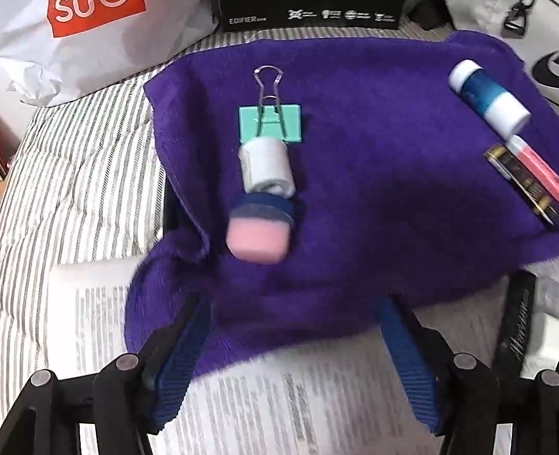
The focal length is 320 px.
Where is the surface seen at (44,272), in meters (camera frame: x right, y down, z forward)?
(-0.171, 0.034, 0.183)

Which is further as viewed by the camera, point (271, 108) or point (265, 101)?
point (265, 101)

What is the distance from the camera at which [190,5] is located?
0.814 feet

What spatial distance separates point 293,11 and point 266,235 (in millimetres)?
266

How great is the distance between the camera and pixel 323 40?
0.230 m

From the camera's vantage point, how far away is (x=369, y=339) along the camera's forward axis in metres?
0.163

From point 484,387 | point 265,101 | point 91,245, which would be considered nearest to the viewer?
point 484,387

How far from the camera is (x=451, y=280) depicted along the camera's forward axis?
169 mm

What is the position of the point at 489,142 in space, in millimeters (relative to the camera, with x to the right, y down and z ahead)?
(177, -71, 220)

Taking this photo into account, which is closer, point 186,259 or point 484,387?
point 484,387

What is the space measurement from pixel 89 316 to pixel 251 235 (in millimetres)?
115

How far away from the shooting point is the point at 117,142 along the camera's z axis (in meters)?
0.238

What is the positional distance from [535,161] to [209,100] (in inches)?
10.77

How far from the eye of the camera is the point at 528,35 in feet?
0.692

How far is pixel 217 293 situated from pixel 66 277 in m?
0.111

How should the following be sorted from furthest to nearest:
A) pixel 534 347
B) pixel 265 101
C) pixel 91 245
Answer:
pixel 265 101 → pixel 91 245 → pixel 534 347

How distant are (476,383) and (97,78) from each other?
1.142 feet

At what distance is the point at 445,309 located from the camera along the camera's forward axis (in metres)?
0.167

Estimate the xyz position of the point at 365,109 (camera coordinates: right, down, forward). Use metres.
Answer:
(0.068, -0.094, 0.235)

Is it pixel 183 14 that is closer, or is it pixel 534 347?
pixel 534 347

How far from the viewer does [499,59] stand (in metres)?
0.236

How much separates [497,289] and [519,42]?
0.269m

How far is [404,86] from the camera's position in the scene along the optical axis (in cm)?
24.8
